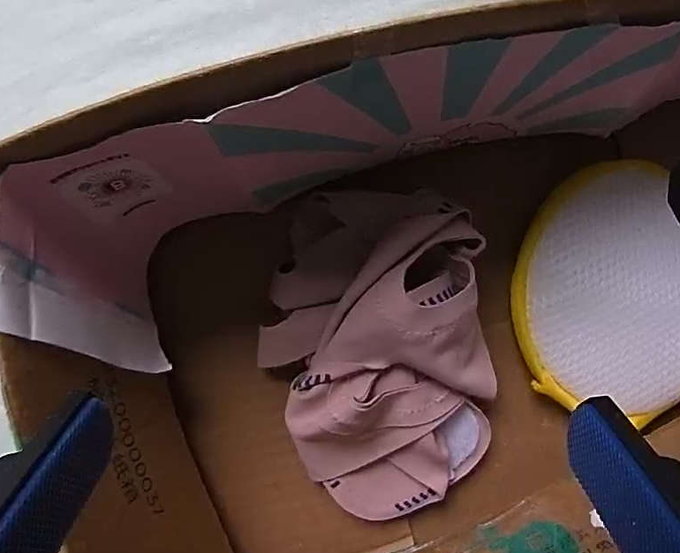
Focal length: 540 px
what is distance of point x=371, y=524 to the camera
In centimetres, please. 20.1 centimetres or so.
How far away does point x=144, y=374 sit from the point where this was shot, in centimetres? Point x=144, y=374 sits about 17.9 centimetres away.
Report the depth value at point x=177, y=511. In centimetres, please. The camera is 16.8 centimetres from point x=177, y=511.
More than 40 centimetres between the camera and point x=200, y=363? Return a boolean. false
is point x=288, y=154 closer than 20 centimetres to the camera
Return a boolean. true
